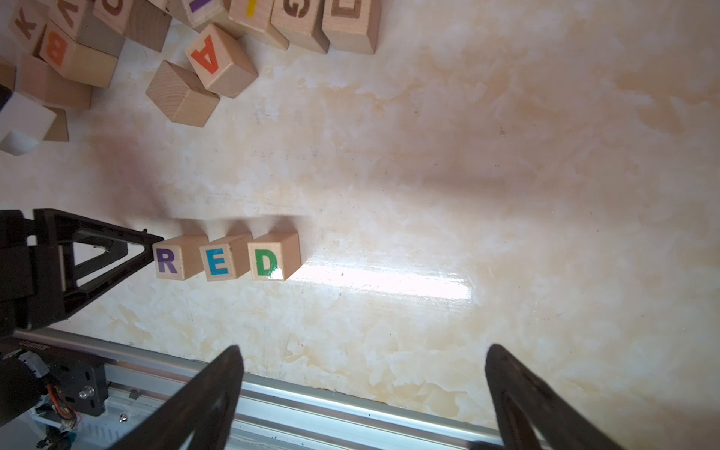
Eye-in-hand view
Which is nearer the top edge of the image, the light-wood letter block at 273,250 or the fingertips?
The light-wood letter block at 273,250 is closer to the top edge than the fingertips.
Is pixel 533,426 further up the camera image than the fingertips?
No.
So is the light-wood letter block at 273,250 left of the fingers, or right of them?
Left for the light-wood letter block at 273,250.
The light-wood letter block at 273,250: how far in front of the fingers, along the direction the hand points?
Still 0.100 m.
